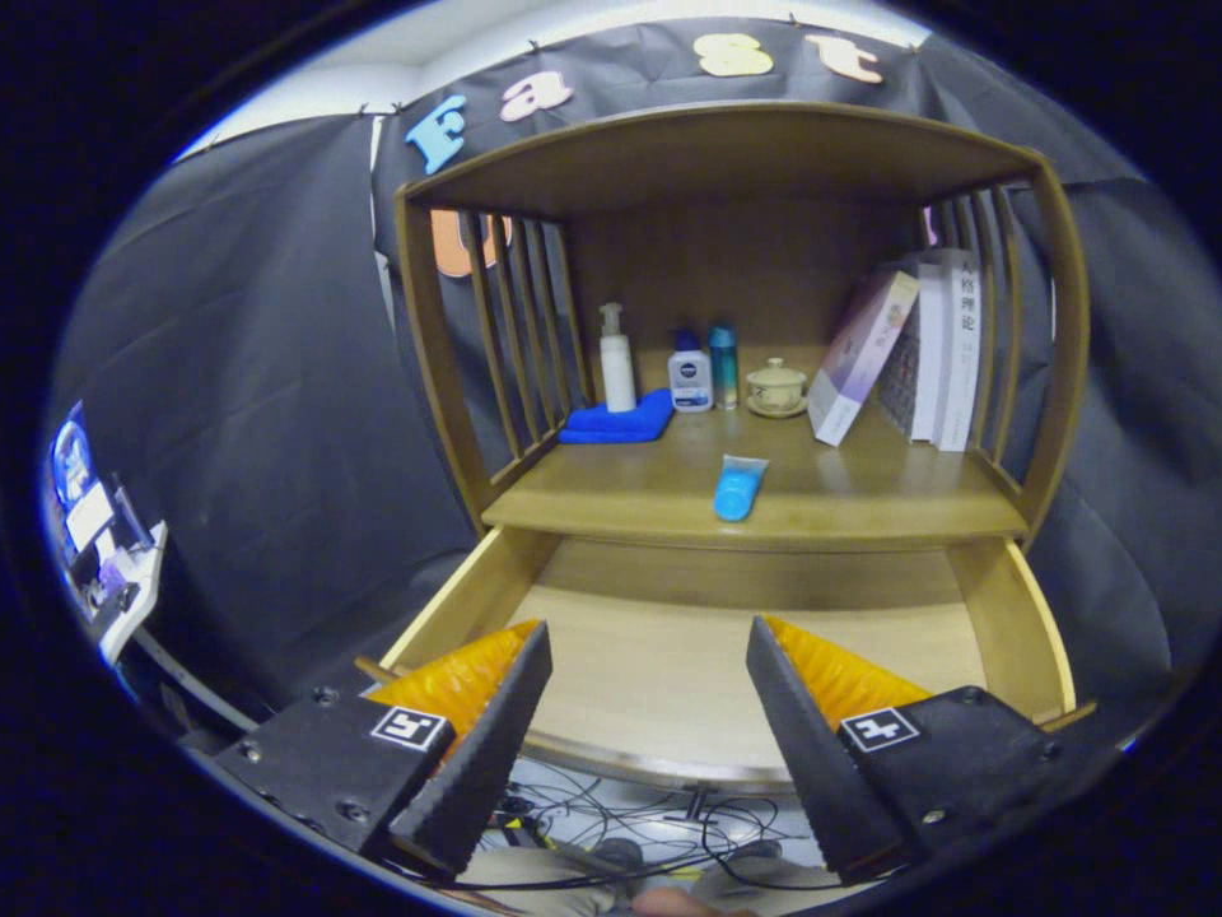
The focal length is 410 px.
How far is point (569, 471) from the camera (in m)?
0.455
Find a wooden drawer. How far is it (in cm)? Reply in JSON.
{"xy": [649, 715], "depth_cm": 27.9}
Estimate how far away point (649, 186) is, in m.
0.385
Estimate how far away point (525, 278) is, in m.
0.453
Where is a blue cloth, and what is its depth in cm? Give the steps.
Pixel: (638, 424)
Edges: (558, 439), (673, 410)
Size in the image = √((673 − 558)² + (439 − 410)²) = 119 px
Physical size ≈ 16.4 cm
Distance = focal length × physical size ÷ size in the image = 410 × 16.4 ÷ 119 = 56.5 cm
